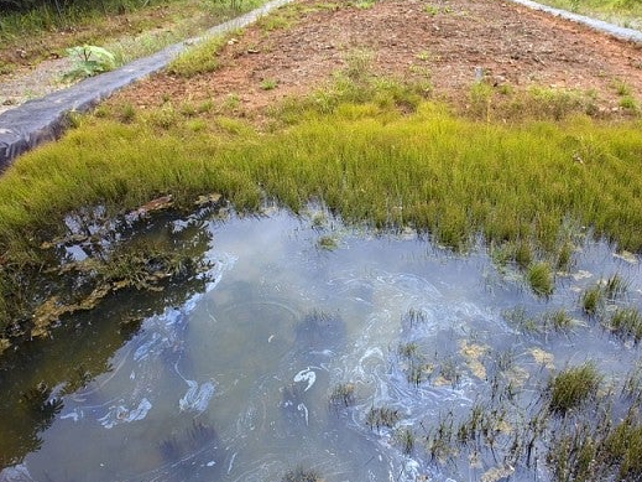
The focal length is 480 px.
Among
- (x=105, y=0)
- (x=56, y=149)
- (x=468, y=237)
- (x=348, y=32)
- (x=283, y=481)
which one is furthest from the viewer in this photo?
(x=105, y=0)

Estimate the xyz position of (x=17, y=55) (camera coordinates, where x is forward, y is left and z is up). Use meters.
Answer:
(8.48, 4.80, 2.99)

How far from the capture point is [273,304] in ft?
10.7

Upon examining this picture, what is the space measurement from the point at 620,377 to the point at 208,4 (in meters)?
12.1

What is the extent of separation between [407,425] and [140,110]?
4.85 meters

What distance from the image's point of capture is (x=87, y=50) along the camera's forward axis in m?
7.23

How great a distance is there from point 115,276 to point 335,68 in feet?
14.8

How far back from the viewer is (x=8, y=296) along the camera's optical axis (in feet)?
11.3

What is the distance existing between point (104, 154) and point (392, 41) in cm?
531

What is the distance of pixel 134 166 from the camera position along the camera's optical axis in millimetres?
4616

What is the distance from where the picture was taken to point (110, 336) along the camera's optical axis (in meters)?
3.18

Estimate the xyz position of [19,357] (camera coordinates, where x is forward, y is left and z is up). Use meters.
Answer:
(3.08, 1.74, -0.68)

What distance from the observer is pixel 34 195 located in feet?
13.9

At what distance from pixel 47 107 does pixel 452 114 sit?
14.5 feet

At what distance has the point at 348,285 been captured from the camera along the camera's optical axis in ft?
11.0

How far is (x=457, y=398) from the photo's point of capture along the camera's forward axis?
2440mm

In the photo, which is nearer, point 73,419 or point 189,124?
point 73,419

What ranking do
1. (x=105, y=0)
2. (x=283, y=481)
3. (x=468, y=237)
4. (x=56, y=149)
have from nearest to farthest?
(x=283, y=481) < (x=468, y=237) < (x=56, y=149) < (x=105, y=0)

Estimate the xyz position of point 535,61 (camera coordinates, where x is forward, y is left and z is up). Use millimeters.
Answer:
(6733, -3185, 2668)

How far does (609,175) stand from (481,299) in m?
1.93

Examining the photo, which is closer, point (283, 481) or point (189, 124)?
point (283, 481)

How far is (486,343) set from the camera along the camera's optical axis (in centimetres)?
271

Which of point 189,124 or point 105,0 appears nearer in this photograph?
point 189,124
